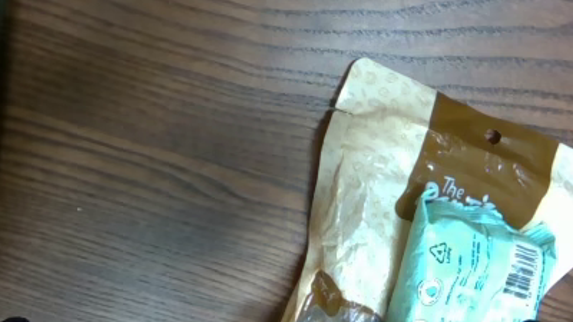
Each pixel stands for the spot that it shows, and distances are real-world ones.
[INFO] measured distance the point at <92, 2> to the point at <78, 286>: 14.5 cm
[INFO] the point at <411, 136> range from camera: 21.8 cm
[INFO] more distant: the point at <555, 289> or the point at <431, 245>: The point at <555, 289>
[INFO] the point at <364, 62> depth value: 22.3 cm
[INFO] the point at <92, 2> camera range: 21.0 cm
